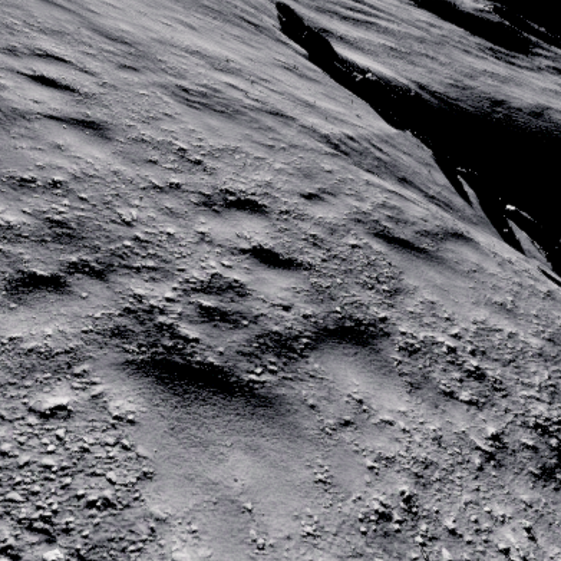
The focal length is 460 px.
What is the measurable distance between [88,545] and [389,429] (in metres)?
2.30

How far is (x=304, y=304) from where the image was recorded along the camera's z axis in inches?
175

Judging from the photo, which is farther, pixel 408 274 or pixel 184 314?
pixel 408 274

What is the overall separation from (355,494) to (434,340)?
2264 mm

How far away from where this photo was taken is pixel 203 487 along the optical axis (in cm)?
266

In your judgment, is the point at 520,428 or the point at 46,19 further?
the point at 46,19

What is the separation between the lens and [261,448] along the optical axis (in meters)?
3.02

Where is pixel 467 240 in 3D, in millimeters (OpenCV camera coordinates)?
(2954, -646, 7575)

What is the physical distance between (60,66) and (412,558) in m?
7.42

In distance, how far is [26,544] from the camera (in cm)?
209

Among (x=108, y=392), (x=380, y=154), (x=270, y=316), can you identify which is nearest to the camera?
(x=108, y=392)

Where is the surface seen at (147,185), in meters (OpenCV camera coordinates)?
(-1.49, -1.05, 5.00)

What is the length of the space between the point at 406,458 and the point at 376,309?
176 centimetres

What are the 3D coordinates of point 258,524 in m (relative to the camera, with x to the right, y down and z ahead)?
(-0.13, 1.40, 2.63)

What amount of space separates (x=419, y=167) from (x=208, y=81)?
5.60 meters

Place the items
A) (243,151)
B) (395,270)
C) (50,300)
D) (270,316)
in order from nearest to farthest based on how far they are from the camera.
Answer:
(50,300) → (270,316) → (395,270) → (243,151)

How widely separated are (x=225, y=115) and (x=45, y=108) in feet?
10.1

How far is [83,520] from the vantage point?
7.43 feet

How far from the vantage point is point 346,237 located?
19.5 ft

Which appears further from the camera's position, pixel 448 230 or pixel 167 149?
pixel 448 230

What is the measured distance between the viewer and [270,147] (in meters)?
7.39

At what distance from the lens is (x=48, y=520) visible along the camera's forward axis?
7.21ft

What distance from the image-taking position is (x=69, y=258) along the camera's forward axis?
364 centimetres
